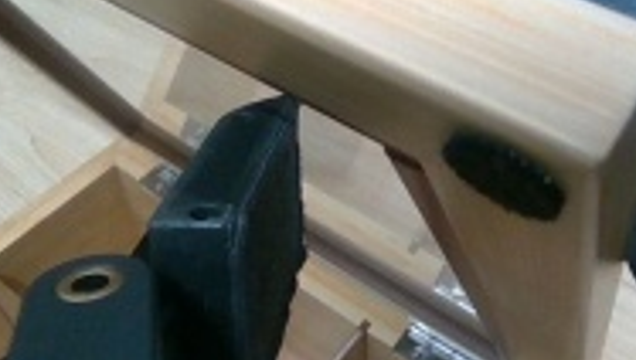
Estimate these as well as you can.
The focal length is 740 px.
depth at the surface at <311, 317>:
0.301 m
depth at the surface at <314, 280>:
0.293 m
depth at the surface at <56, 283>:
0.071 m
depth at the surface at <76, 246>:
0.341 m
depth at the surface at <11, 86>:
0.487 m
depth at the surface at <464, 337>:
0.267 m
